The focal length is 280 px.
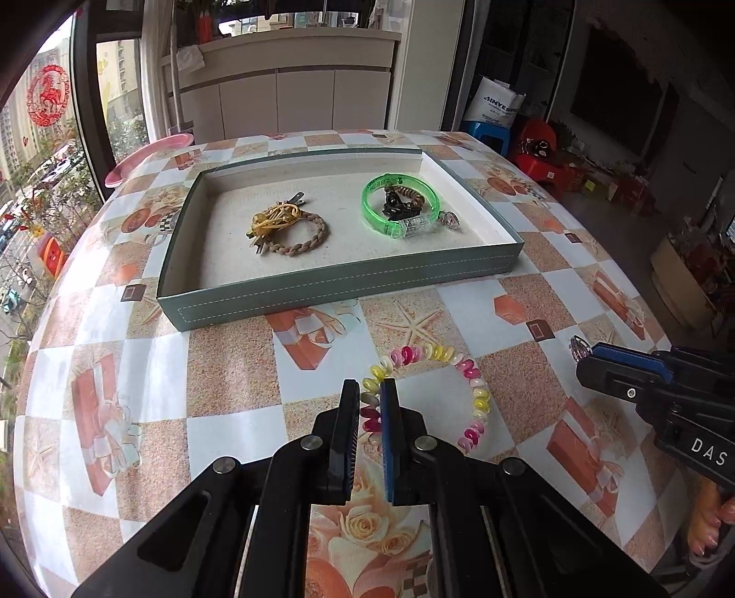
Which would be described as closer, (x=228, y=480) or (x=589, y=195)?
(x=228, y=480)

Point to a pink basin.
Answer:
(133, 160)

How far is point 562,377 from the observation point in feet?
0.591

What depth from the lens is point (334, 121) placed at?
4.097 feet

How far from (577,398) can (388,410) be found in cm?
17.1

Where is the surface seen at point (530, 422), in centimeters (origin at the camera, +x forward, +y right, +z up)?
(15.7, 10.6, -7.2)

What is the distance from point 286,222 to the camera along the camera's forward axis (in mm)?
227

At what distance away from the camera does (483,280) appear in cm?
23.5

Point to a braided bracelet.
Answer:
[317, 234]

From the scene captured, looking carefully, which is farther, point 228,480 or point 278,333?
point 278,333

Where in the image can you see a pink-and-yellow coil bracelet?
(459, 363)

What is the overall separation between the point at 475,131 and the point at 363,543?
1799 mm

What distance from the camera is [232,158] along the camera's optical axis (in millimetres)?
362

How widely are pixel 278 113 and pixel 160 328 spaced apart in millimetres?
1439

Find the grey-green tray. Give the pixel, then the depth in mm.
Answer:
(340, 285), 190 mm

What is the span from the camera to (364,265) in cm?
18.0

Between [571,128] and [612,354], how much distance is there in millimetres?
2989

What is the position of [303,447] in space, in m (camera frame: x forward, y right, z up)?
(0.077, -0.020, -0.040)

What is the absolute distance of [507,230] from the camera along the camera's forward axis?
0.773ft

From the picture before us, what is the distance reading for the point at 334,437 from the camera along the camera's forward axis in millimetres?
84

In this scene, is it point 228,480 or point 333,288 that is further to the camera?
point 333,288

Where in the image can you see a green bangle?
[375,215]
